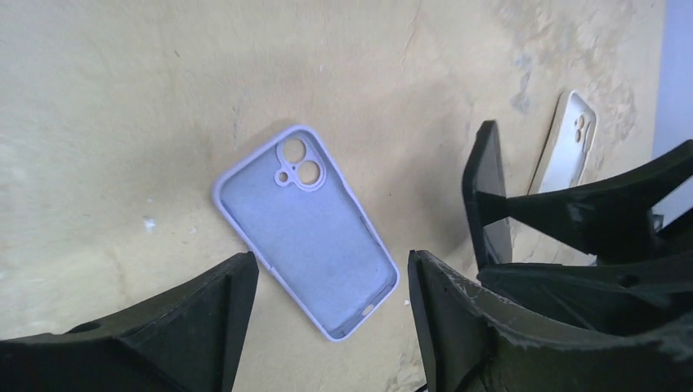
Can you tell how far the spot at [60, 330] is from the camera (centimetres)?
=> 17.6cm
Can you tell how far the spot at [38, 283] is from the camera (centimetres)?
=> 16.8cm
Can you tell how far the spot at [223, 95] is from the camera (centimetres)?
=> 20.0cm
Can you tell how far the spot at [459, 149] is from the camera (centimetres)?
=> 31.3cm
